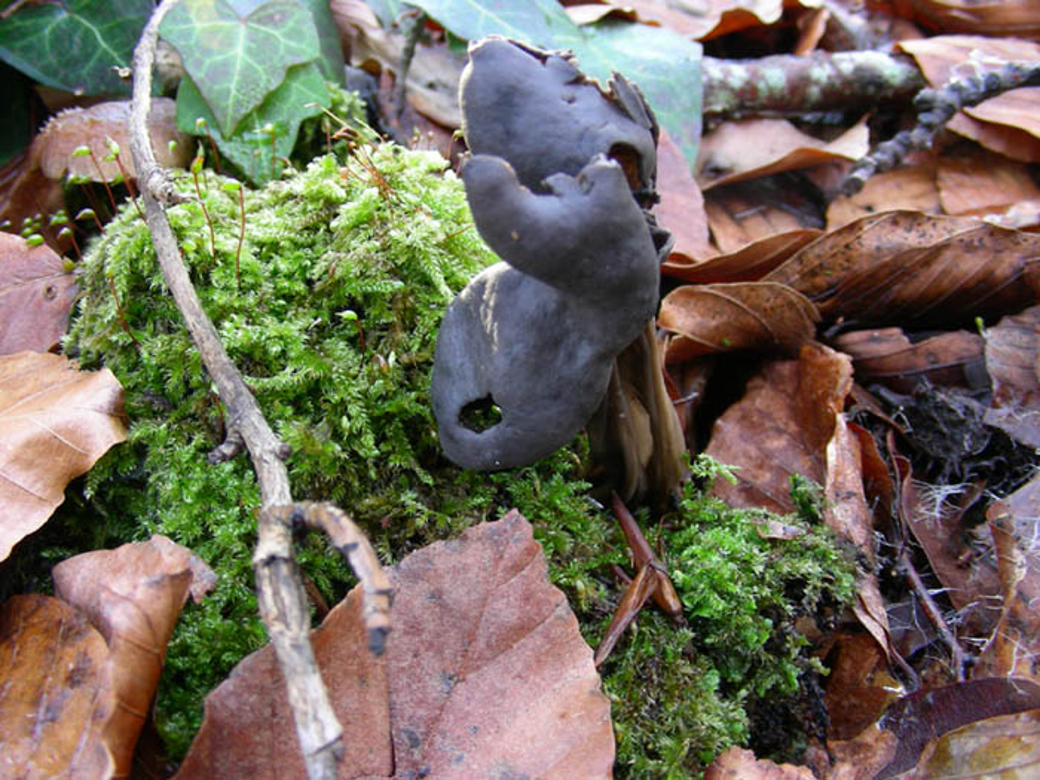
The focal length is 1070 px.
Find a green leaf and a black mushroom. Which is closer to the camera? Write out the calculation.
Green leaf: at (251, 128), depth ≈ 19.8 cm
Black mushroom: at (550, 254), depth ≈ 11.3 cm
Compare the depths: 11.3 < 19.8
Closer: black mushroom
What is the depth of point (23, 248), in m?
0.171
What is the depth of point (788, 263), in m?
0.197
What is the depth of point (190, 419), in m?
0.148
